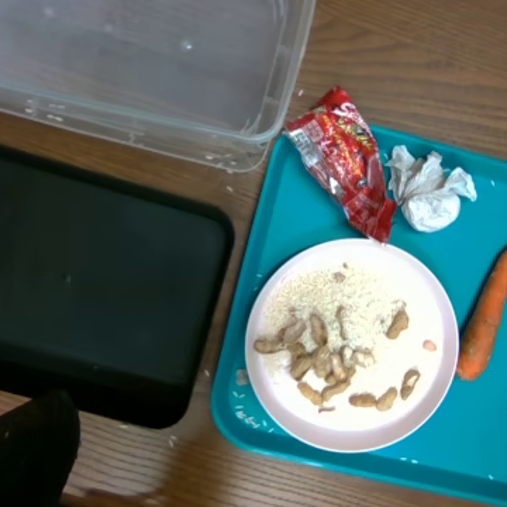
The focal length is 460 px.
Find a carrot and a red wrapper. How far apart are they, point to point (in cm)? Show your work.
Carrot: at (482, 328), depth: about 40.0 cm
Red wrapper: at (331, 135), depth: about 38.4 cm
Offset across the image: about 21.2 cm
Depth offset = 40.0 - 38.4 = 1.6 cm
Total distance = sqrt(offset across the image^2 + depth offset^2) = sqrt(21.2^2 + 1.6^2) = 21.3 cm
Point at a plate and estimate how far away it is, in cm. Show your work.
Position in the image: (293, 414)
Opposite edges: (245, 345), (458, 345)
Span in the image = 458 - 245 = 213 px
Real span: about 18.6 cm
Depth = focal length * real span / span in the image = 460 * 18.6 / 213 = 40.2 cm
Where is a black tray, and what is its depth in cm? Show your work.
Position in the image: (44, 262)
Opposite edges: (8, 390), (71, 166)
Span in the image = sqrt((71 - 8)^2 + (390 - 166)^2) = 233 px
Real span: about 19.9 cm
Depth = focal length * real span / span in the image = 460 * 19.9 / 233 = 39.3 cm
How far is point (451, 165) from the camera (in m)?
0.417
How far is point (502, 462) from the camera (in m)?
0.427
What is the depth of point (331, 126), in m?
0.383
